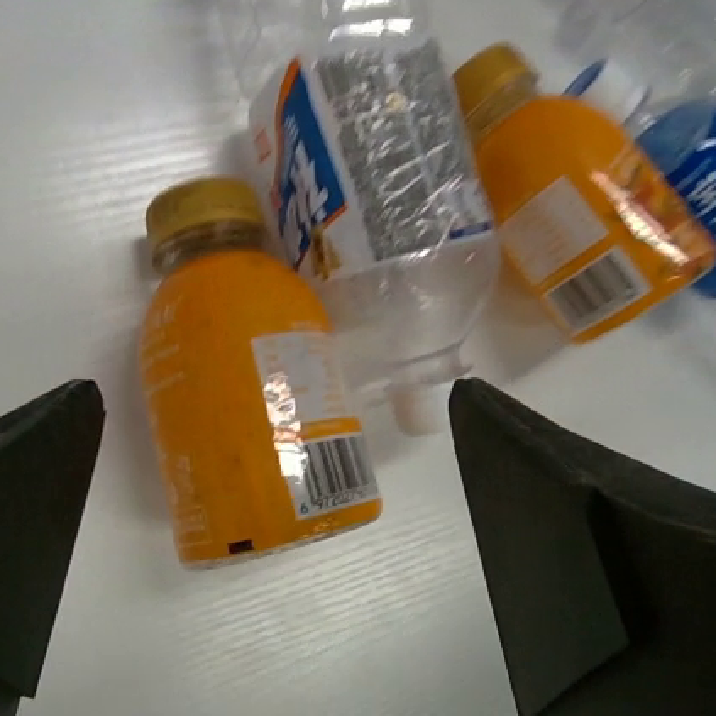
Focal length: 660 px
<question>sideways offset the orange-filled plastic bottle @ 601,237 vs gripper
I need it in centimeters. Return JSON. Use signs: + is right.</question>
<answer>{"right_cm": 11.2}</answer>
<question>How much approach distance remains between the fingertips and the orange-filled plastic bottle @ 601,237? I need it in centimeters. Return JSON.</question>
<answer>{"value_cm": 8.6}</answer>
